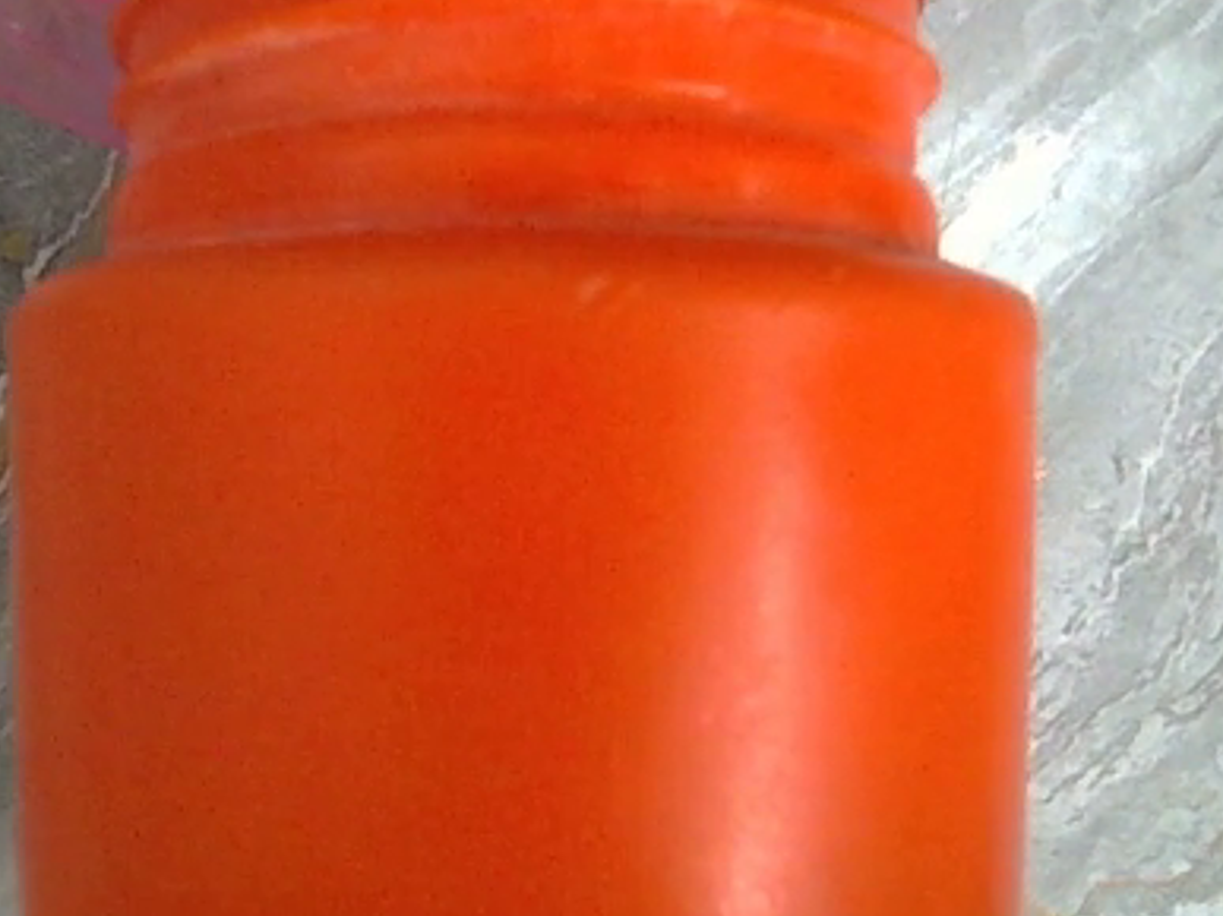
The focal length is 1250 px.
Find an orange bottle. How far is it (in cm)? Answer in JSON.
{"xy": [526, 478], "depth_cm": 5.1}
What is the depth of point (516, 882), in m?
0.052
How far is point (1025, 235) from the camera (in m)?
0.127
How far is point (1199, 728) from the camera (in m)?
0.149
